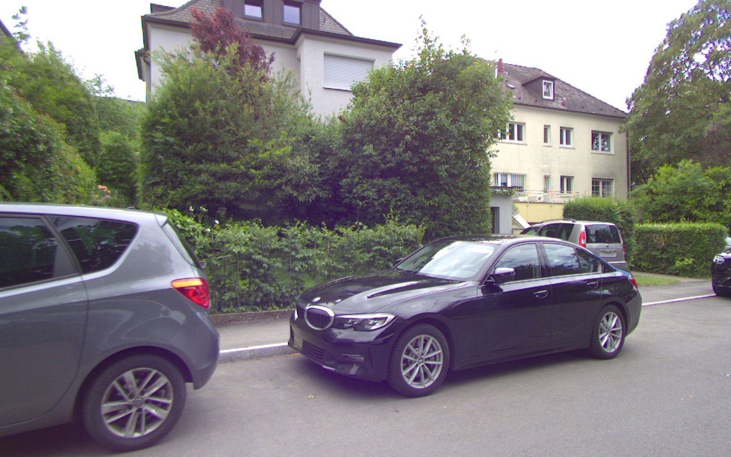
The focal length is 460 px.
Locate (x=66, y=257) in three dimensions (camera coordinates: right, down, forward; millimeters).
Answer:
(-1930, 178, 2887)

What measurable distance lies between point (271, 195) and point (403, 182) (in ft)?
11.2

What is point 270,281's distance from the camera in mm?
7408

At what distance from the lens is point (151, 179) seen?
452 inches

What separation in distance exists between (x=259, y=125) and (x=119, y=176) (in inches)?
586

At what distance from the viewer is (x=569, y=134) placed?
29304 mm

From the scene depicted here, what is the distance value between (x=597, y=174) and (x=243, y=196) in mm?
26345

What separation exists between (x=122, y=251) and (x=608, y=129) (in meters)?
33.5

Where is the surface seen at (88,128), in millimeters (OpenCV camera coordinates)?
(-7144, -2482, 11539)

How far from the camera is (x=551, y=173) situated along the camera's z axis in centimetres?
2845

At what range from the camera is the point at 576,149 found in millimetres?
29333

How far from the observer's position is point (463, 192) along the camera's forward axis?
1252 cm

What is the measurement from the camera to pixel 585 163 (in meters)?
29.7

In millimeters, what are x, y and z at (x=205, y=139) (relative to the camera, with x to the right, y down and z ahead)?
(-4002, -2120, 11273)

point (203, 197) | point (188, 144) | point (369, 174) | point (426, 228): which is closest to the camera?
point (188, 144)

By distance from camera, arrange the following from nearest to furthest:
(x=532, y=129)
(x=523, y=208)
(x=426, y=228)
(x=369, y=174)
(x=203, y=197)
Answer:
(x=203, y=197) < (x=426, y=228) < (x=369, y=174) < (x=523, y=208) < (x=532, y=129)

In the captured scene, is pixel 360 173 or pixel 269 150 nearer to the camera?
pixel 269 150

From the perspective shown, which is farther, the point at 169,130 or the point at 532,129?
the point at 532,129

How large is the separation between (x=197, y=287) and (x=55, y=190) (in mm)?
4582

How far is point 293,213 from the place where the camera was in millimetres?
13994

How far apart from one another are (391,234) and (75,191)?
5576 millimetres

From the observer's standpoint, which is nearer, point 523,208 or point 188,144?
point 188,144

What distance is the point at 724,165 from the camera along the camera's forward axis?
22.1 m
